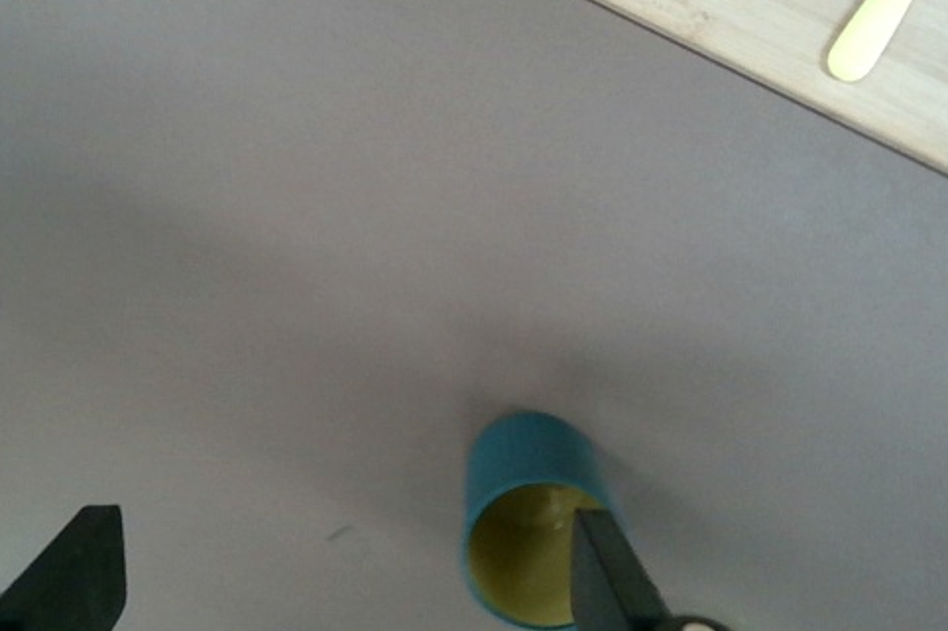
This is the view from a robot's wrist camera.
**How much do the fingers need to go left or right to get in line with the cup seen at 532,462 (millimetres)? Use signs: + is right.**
+80

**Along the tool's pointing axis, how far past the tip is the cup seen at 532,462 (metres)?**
0.225

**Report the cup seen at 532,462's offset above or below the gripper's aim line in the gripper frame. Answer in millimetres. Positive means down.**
+61

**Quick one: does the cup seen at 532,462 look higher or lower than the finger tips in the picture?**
higher

